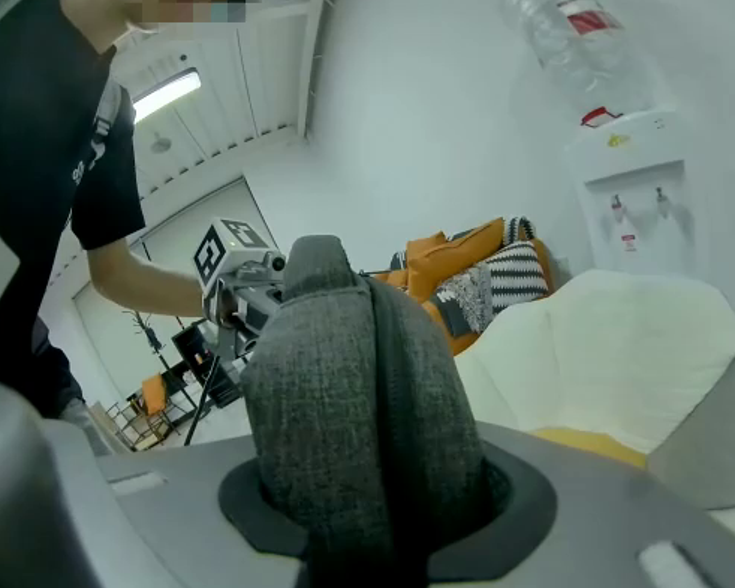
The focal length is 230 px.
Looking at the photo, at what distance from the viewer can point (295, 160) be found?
9.441 ft

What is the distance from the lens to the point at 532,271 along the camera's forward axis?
0.750 metres

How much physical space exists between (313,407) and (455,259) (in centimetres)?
82.7

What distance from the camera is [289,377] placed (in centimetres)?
6.5

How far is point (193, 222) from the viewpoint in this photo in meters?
2.729

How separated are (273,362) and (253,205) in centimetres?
348.0

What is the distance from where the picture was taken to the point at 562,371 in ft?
1.426

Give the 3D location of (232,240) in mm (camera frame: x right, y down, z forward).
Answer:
(-154, -62, 240)

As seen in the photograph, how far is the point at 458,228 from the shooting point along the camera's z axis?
4.372 ft

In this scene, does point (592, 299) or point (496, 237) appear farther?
point (496, 237)

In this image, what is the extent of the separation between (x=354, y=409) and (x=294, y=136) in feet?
12.249

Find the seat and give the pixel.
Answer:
(632, 359)

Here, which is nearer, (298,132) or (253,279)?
(253,279)

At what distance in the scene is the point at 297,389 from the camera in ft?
0.208

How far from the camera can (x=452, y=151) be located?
1.069m

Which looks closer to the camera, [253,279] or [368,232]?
[253,279]

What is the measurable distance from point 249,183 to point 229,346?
10.733 ft

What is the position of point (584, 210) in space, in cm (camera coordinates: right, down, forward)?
(53.9, -22.4, 40.5)
